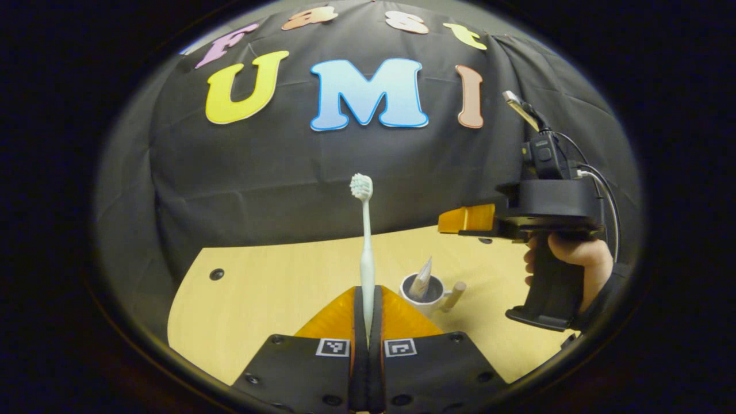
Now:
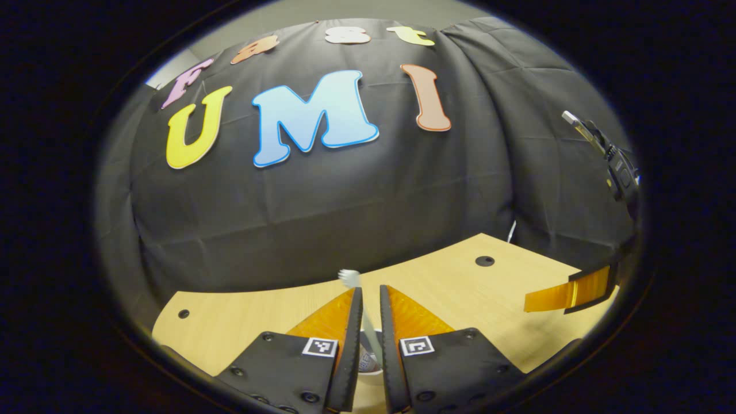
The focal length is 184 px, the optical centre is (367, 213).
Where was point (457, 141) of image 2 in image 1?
[485, 137]
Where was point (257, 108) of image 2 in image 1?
[317, 76]
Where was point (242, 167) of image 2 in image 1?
[297, 128]
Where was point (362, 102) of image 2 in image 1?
[419, 92]
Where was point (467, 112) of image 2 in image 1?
[499, 113]
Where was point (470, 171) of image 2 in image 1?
[489, 164]
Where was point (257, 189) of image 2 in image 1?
[312, 150]
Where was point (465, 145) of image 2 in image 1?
[490, 140]
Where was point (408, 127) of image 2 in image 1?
[450, 120]
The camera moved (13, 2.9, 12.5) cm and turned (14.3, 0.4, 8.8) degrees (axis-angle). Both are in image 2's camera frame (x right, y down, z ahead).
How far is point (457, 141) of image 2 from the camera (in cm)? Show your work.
In image 1: (485, 137)
Lens distortion: too large to triangulate
Depth by eye: about 64.7 cm
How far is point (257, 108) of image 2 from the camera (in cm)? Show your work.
In image 1: (317, 76)
Lens distortion: too large to triangulate
Depth by eye: about 44.9 cm
